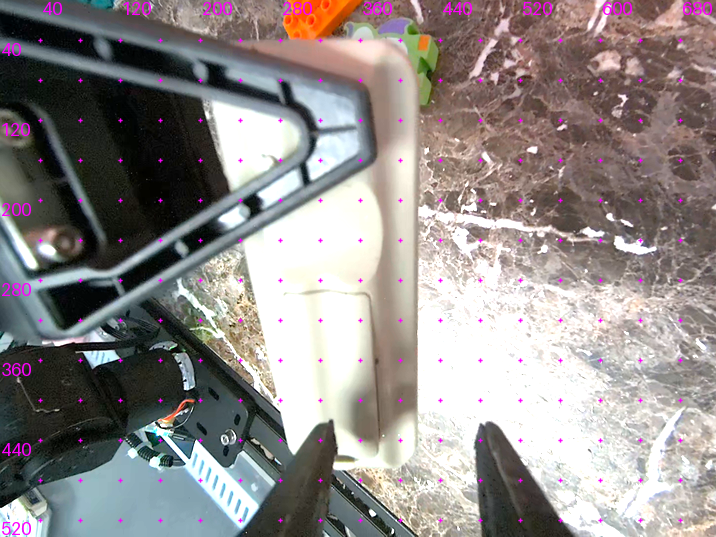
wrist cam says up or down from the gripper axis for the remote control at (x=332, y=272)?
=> up
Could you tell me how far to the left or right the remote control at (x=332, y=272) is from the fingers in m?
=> left 0.017 meters
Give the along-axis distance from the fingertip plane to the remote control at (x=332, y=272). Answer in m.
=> 0.014 meters
